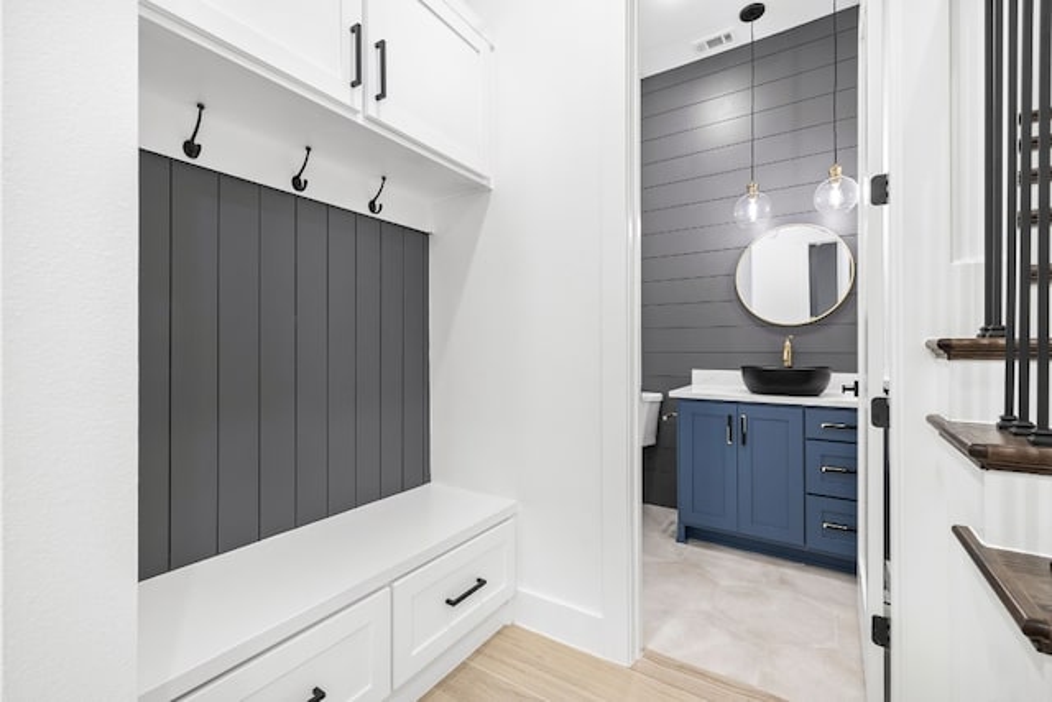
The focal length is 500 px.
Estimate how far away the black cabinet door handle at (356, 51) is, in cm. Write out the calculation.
Edge pixels: (356, 23), (356, 87)
Real span ≈ 18.1 cm
Span in the image = 87 - 23 = 64 px
Distance from the camera = focal length * real span / span in the image = 500 * 18.1 / 64 = 141.4 cm
